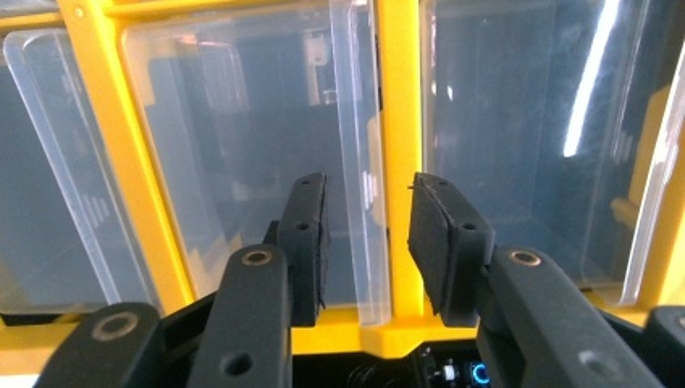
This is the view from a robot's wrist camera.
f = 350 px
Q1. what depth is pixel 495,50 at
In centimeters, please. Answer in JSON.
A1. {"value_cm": 11.8}

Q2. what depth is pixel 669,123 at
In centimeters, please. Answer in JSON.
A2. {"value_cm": 11.0}

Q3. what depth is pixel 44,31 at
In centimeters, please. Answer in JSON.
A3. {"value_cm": 10.6}

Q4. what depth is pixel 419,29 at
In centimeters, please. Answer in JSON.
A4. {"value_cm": 10.5}

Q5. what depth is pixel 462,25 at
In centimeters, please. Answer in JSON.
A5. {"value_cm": 11.6}

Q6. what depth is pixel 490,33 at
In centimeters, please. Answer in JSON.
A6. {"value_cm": 11.6}

